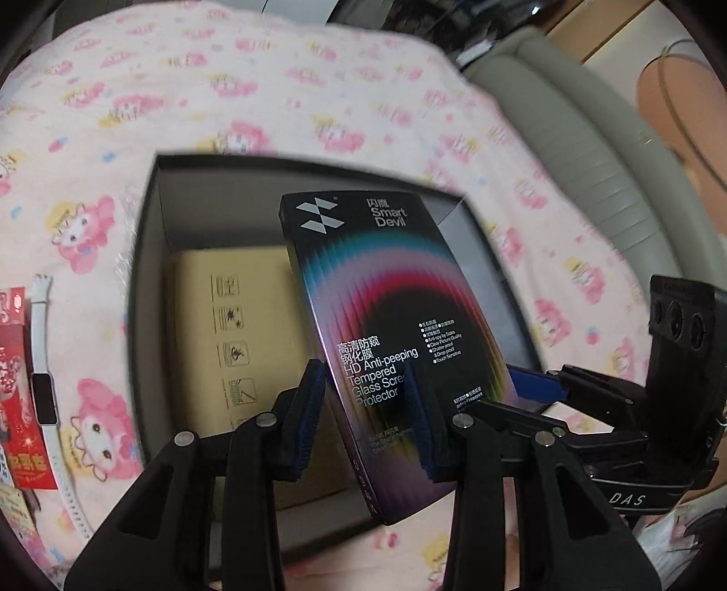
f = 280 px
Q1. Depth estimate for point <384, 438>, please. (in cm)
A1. 10.1 cm

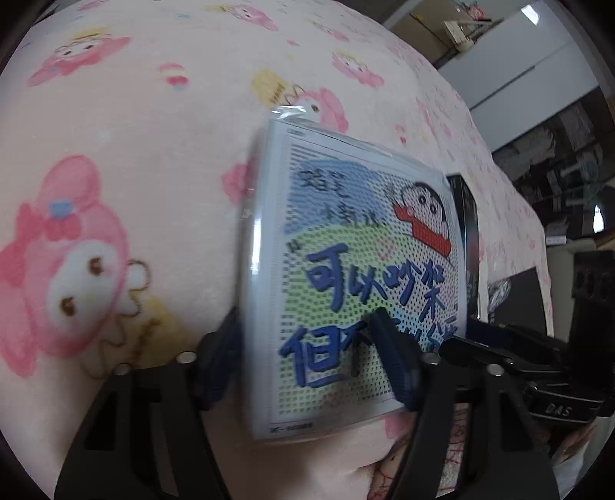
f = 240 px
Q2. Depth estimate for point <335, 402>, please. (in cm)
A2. 9.9 cm

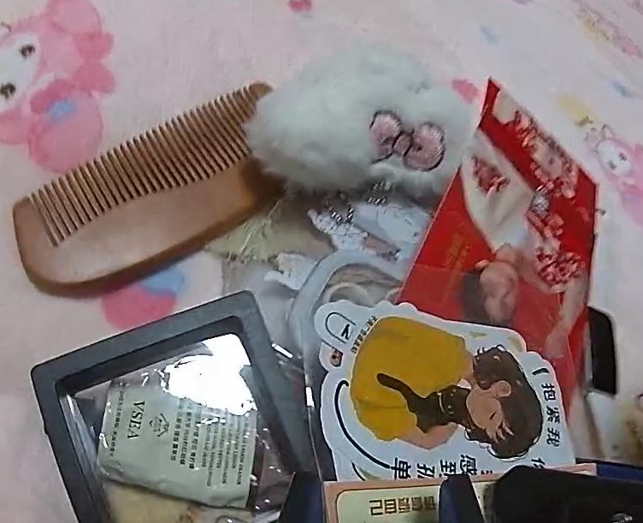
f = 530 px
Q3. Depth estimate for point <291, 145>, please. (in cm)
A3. 16.7 cm

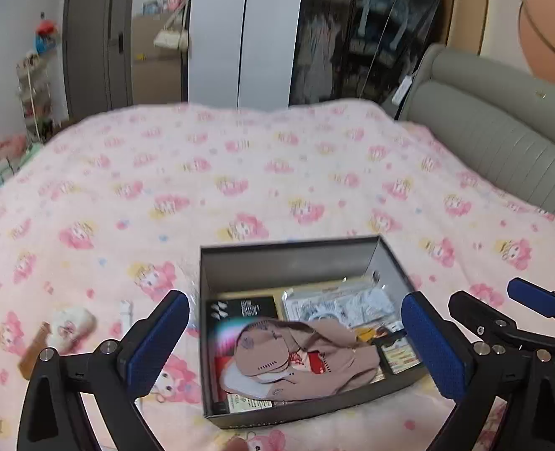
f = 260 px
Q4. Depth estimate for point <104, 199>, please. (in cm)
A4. 54.6 cm

